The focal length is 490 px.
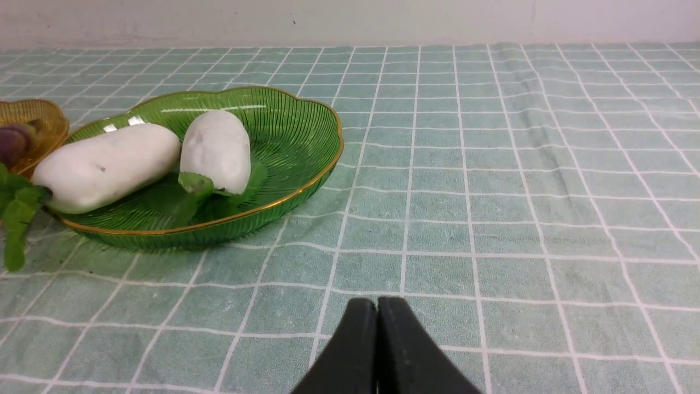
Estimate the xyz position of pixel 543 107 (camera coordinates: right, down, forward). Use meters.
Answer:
(0.196, -0.105, 0.533)

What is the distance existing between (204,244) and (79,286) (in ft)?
0.286

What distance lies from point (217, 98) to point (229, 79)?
161 mm

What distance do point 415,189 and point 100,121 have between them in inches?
11.76

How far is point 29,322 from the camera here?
31.4cm

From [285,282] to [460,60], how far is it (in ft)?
1.492

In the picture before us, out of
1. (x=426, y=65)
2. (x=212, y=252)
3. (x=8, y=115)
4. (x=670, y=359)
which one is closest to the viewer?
(x=670, y=359)

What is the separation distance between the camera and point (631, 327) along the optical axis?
0.941ft

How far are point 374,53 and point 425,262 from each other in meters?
0.446

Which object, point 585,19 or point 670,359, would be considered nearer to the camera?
point 670,359

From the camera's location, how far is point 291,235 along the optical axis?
372mm

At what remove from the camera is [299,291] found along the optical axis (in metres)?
0.324

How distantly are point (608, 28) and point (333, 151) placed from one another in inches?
19.11

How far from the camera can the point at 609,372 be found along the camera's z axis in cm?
26.4

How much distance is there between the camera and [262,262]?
0.349 m

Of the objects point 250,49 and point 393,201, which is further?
point 250,49

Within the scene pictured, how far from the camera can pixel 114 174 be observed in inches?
14.68

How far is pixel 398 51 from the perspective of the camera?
0.710m

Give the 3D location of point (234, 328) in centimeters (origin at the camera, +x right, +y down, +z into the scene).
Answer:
(-7.6, 7.4, 30.1)

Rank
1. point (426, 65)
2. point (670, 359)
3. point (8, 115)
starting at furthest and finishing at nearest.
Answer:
point (426, 65) > point (8, 115) > point (670, 359)

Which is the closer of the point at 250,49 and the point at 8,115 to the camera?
the point at 8,115

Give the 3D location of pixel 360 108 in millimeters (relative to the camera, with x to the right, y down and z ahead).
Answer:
(-1, -109, 557)

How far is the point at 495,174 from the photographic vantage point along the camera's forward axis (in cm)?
42.9
